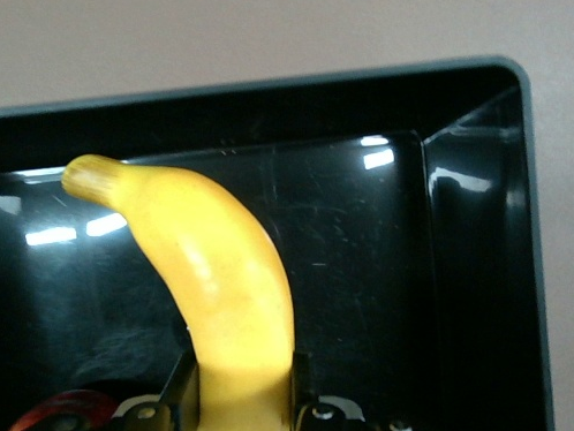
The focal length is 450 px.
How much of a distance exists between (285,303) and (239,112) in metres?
0.082

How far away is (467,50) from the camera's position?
27.2 cm

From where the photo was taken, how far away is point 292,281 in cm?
27.2

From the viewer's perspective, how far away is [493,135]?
188mm

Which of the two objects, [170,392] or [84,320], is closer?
[170,392]

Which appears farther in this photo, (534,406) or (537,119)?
(537,119)

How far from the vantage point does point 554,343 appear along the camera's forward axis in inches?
10.81

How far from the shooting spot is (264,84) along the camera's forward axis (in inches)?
6.10

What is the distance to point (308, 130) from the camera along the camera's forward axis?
243mm

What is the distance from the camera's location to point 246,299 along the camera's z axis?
14.8 cm

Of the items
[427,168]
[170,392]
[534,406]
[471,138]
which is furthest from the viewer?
[427,168]

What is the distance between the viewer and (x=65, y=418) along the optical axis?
10.9 centimetres

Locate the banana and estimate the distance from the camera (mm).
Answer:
(229, 289), 147 mm

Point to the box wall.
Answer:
(476, 233)

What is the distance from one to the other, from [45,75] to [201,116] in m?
0.147

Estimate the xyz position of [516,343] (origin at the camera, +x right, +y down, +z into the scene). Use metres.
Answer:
(0.097, 0.054, 0.189)

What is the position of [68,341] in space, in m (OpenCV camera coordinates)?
(-0.136, 0.079, 0.271)

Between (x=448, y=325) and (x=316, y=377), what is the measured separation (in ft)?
0.280

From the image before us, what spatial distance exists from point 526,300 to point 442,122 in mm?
102
